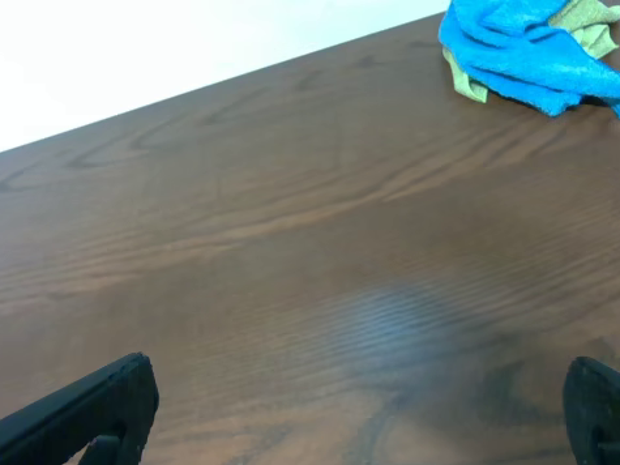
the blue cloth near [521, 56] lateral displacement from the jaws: Right 0.167 metres
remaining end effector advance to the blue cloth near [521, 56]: 0.393 metres
